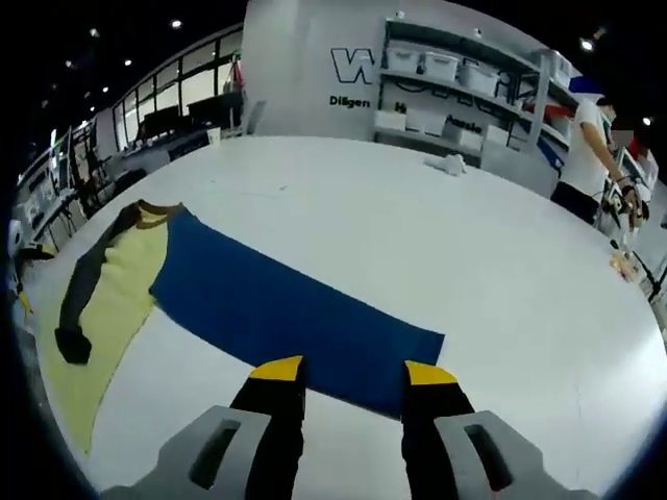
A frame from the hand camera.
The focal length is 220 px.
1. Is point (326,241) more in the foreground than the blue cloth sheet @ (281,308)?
no
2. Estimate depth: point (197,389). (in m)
about 0.128 m
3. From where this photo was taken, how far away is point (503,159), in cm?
about 76.1 cm
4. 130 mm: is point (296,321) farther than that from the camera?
yes
